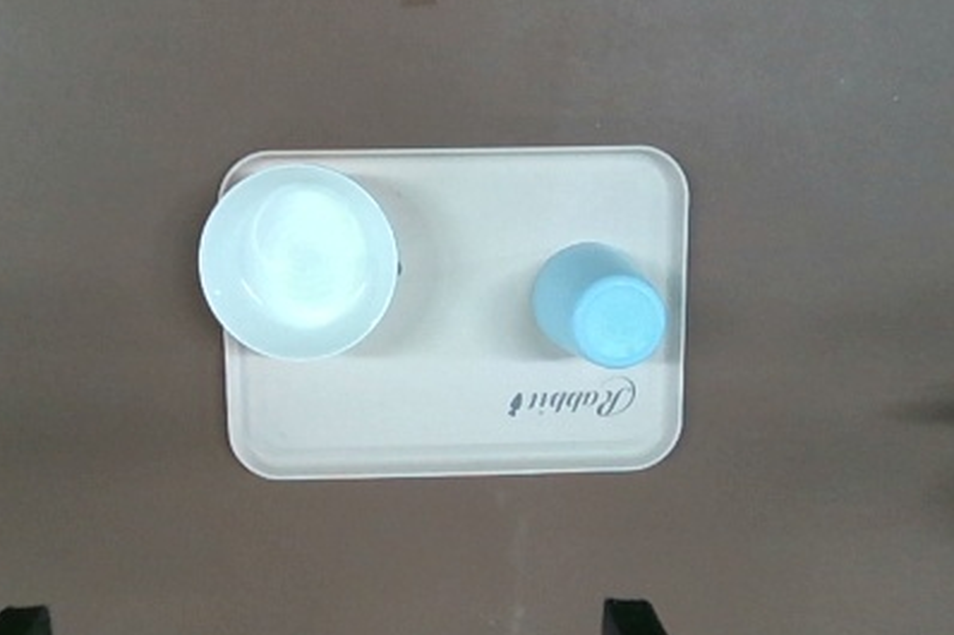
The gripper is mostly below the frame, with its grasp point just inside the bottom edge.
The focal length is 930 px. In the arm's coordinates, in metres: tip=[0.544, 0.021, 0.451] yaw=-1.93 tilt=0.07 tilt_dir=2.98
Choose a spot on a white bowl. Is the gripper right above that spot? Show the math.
White bowl: at (298, 264)
Going straight down, the gripper lands at: (365, 264)
Error right in the picture ≈ -0.042 m
Error up in the picture ≈ -0.001 m
Picture right, in the arm's axes = (cos(yaw), sin(yaw)) = (cos(-1.93), sin(-1.93)) = (-0.352, -0.936)
Picture up, in the arm's axes = (-sin(yaw), cos(yaw)) = (0.936, -0.352)
Move = error right × picture right + error up × picture up = -0.042 × (-0.352, -0.936) + (-0.001) × (0.936, -0.352) = (0.014, 0.040) m
New position = tip + move = (0.544, 0.021) + (0.014, 0.040) = (0.558, 0.061) m
Length of the move = √(0.014² + 0.040²) = 0.042 m
Lined up (within 0.02 m)? 0.042 ≥ 0.02, so no
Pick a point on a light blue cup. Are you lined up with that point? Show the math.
Light blue cup: at (600, 312)
Going straight down, the gripper lands at: (365, 264)
Error right in the picture ≈ 0.136 m
Error up in the picture ≈ -0.023 m
Picture right, in the arm's axes = (cos(yaw), sin(yaw)) = (cos(-1.93), sin(-1.93)) = (-0.352, -0.936)
Picture up, in the arm's axes = (-sin(yaw), cos(yaw)) = (0.936, -0.352)
Move = error right × picture right + error up × picture up = 0.136 × (-0.352, -0.936) + (-0.023) × (0.936, -0.352) = (-0.069, -0.119) m
New position = tip + move = (0.544, 0.021) + (-0.069, -0.119) = (0.475, -0.098) m
Length of the move = √((-0.069)² + (-0.119)²) = 0.138 m
Lined up (within 0.02 m)? 0.138 ≥ 0.02, so no
